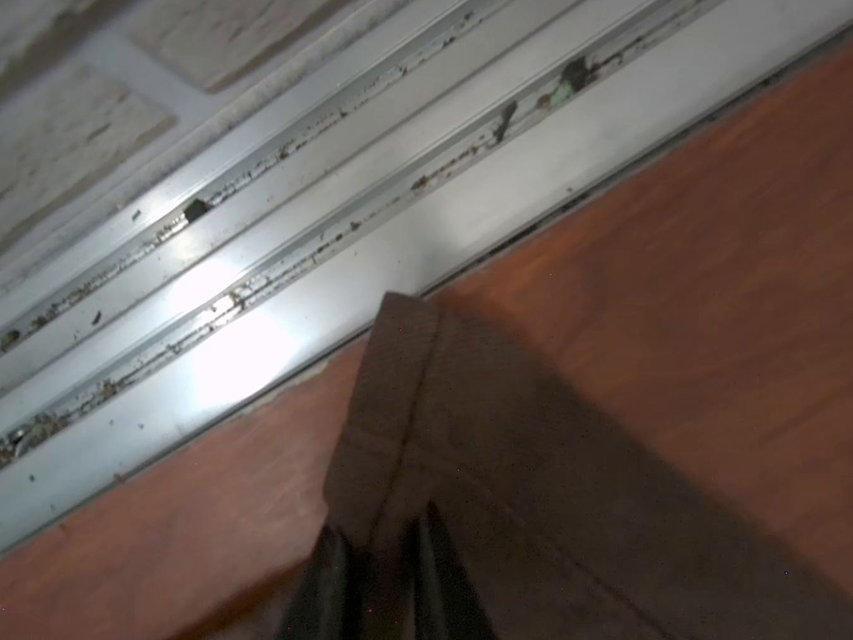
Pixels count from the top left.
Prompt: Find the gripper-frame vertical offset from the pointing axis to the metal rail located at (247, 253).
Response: up 0.034 metres

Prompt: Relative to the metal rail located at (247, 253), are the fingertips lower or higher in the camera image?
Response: lower

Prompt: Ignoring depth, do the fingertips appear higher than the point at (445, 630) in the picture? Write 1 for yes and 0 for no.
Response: 1

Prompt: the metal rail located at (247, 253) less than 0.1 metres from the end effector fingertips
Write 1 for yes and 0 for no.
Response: 1

